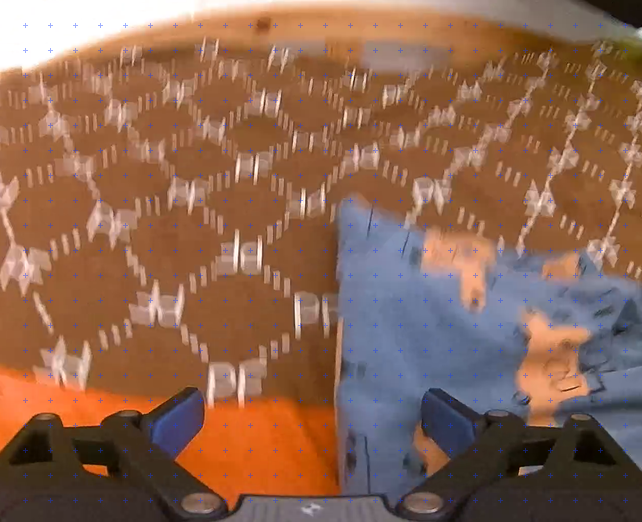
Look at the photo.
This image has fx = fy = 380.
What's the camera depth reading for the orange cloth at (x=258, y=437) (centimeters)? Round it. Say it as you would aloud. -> fifteen centimetres
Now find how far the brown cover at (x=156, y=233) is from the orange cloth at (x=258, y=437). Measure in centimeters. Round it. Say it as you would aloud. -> fifteen centimetres
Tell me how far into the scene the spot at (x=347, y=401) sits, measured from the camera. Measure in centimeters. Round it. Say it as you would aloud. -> fifteen centimetres
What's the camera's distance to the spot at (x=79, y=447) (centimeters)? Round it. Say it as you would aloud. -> seven centimetres
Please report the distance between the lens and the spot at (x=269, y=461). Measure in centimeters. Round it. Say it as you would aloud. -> fifteen centimetres
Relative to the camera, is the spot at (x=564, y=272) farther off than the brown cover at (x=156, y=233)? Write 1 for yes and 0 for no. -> 0
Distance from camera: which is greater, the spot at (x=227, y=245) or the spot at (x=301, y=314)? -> the spot at (x=227, y=245)
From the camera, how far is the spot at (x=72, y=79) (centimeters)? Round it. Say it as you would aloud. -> thirty-two centimetres
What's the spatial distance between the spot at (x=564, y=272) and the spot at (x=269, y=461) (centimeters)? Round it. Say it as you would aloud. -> twenty centimetres
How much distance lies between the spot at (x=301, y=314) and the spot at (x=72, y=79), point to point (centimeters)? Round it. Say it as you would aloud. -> thirty-seven centimetres
